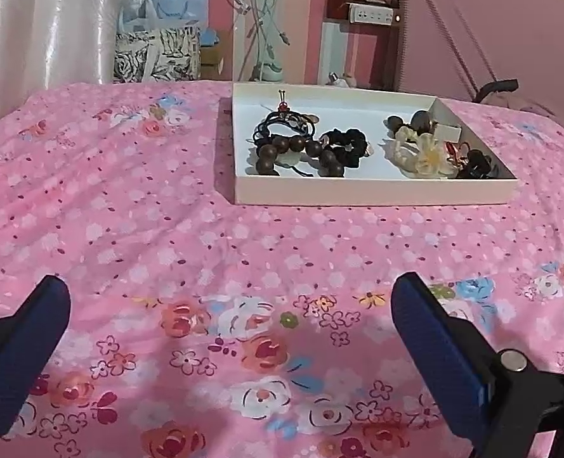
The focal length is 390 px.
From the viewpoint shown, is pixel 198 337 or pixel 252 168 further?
pixel 252 168

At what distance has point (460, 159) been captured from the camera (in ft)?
1.577

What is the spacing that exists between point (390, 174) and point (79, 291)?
0.349 m

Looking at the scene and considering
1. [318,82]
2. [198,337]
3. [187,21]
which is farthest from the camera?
[318,82]

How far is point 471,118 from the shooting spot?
598mm

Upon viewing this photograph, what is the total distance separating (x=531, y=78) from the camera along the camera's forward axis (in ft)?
3.838

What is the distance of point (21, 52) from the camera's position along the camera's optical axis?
0.478 meters

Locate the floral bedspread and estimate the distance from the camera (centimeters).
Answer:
[115, 248], 31.1 centimeters

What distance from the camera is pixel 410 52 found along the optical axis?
109.0 cm

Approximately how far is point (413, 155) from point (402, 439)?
0.330 meters

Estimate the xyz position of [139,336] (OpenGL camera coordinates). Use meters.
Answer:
(-0.095, -0.077, -0.251)

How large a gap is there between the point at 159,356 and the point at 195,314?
0.043 m

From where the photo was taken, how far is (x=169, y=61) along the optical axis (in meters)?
0.787

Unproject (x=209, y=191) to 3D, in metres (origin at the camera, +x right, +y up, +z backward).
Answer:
(-0.073, 0.037, -0.387)

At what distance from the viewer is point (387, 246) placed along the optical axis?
1.153 ft

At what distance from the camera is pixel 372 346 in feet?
0.876

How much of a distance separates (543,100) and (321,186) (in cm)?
136.9

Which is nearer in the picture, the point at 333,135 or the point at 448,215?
the point at 448,215
